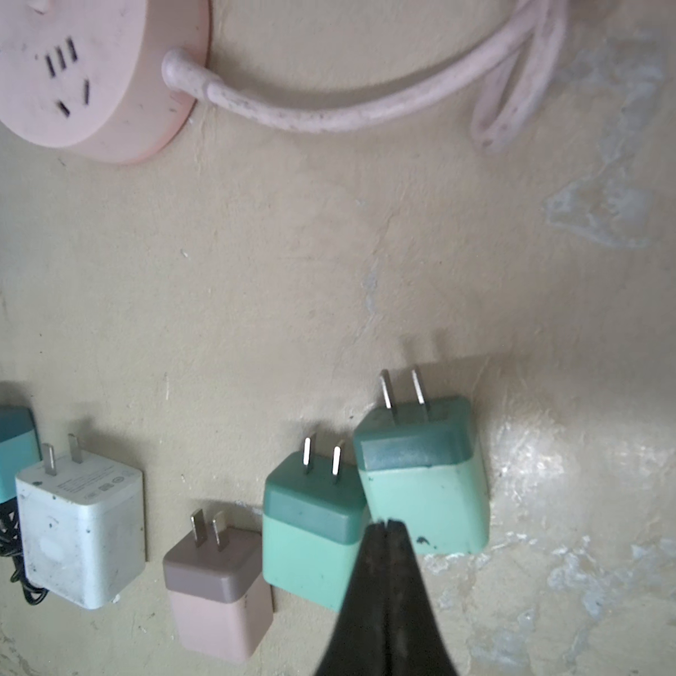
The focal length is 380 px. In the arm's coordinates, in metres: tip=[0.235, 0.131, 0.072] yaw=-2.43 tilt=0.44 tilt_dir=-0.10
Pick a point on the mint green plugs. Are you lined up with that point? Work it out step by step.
Mint green plugs: at (426, 491)
Going straight down, the gripper lands at: (416, 488)
Offset right in the picture ≈ 0.004 m
Offset up in the picture ≈ 0.000 m
Picture right, in the arm's axes = (cos(yaw), sin(yaw)) = (cos(-2.43), sin(-2.43)) = (-0.757, -0.653)
Picture up, in the arm's axes = (-sin(yaw), cos(yaw)) = (0.653, -0.757)
Move = offset right × picture right + offset up × picture up = 0.004 × (-0.757, -0.653) + 0.000 × (0.653, -0.757) = (-0.003, -0.003) m
Goal = tip + move = (0.235, 0.131) + (-0.003, -0.003) = (0.232, 0.128) m
Length of the move = √((-0.003)² + (-0.003)²) = 0.004 m
Lined up (within 0.02 m)? 0.004 < 0.02, so yes
